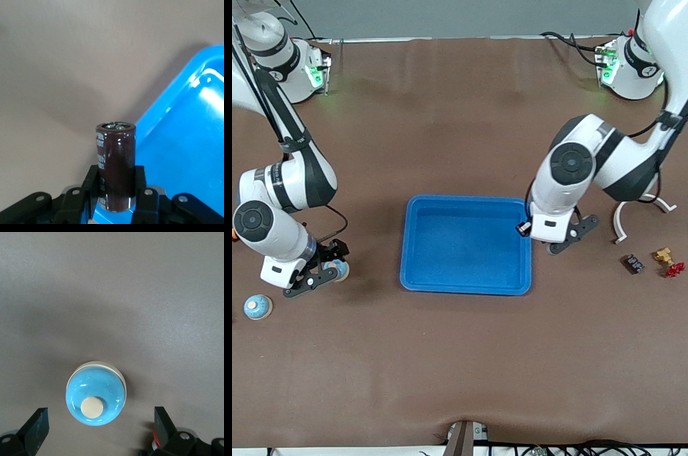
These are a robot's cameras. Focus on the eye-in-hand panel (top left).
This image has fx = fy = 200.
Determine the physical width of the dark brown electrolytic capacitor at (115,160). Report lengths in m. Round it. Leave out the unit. 0.03
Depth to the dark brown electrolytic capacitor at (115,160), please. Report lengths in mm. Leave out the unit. 141
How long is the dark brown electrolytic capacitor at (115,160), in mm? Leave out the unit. 68
